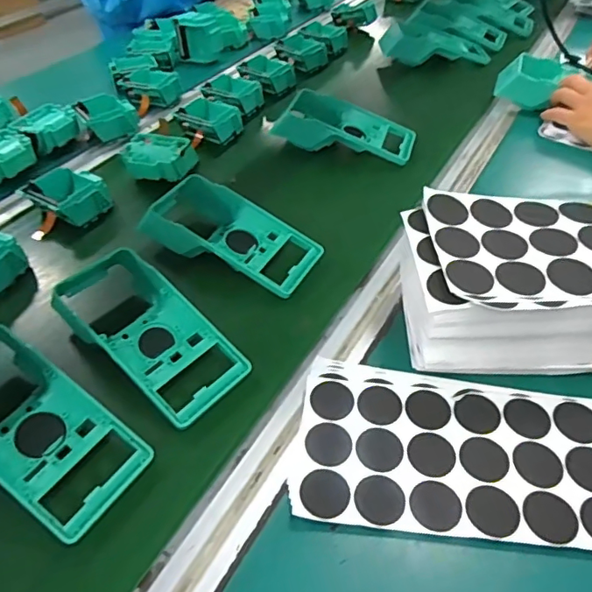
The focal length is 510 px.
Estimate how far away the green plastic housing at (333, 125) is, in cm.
69.4
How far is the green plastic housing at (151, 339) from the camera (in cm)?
44.5
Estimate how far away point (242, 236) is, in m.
0.516
